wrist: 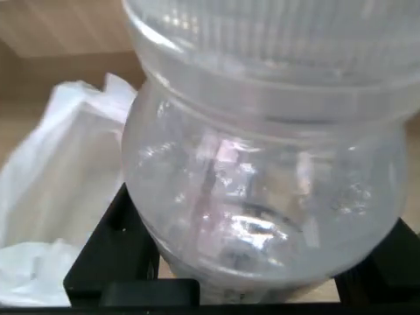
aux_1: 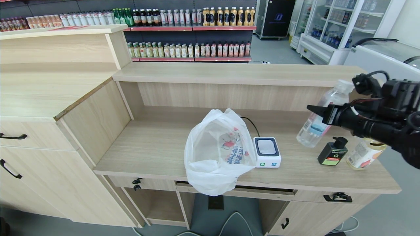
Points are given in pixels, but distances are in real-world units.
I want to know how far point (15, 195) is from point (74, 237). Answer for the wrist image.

roughly 10.8 cm

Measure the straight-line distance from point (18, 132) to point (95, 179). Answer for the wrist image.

roughly 25.5 cm

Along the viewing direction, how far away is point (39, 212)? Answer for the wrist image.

roughly 42.3 cm

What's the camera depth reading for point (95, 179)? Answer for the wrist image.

roughly 46.2 cm

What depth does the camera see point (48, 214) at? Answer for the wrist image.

roughly 42.4 cm

